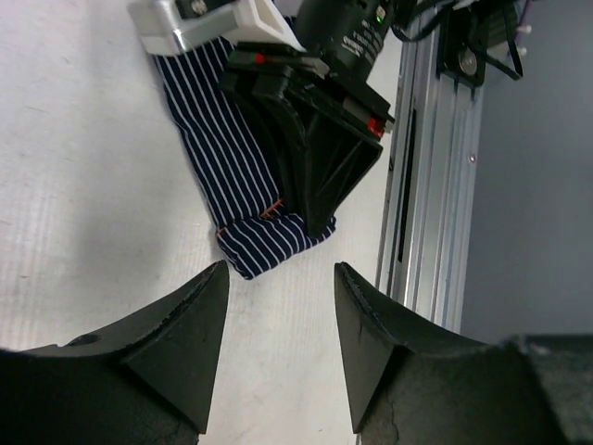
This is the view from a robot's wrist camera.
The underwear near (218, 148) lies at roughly 262 millimeters from the camera.
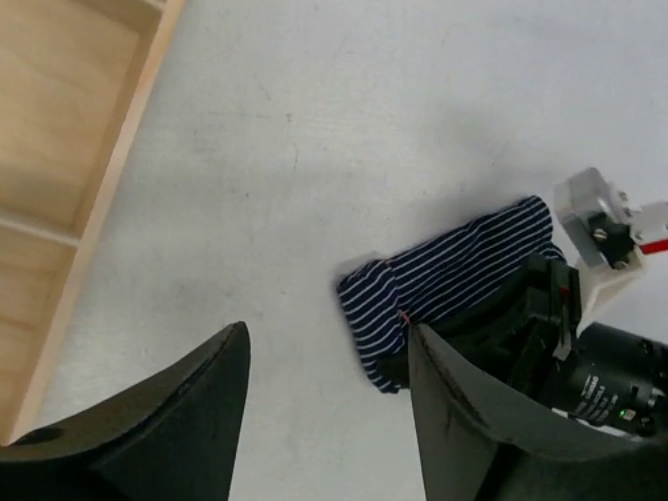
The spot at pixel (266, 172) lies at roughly 317 millimeters from the camera.
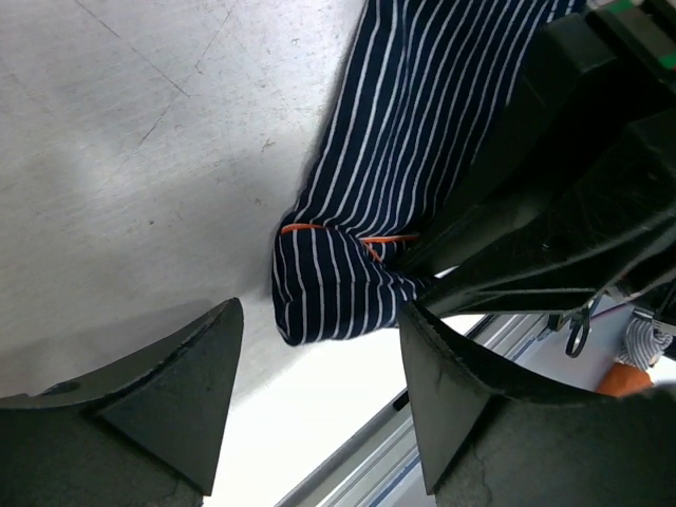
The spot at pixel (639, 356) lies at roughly 736 millimeters from the camera.
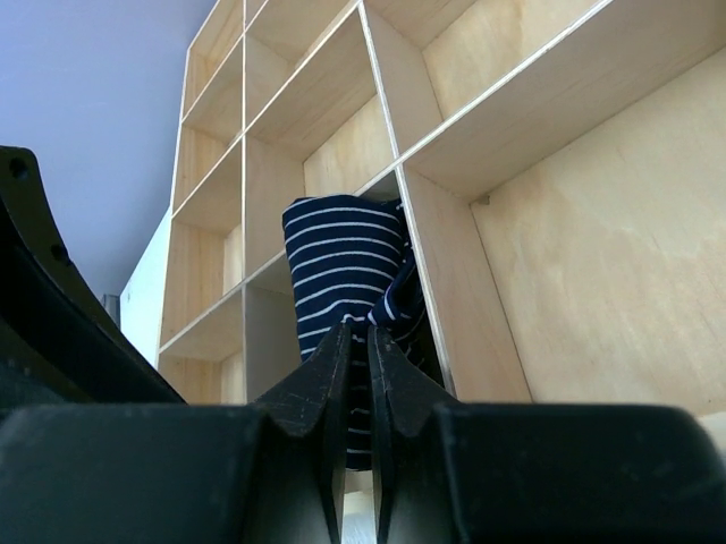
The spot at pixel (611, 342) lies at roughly 141 millimeters from the camera.
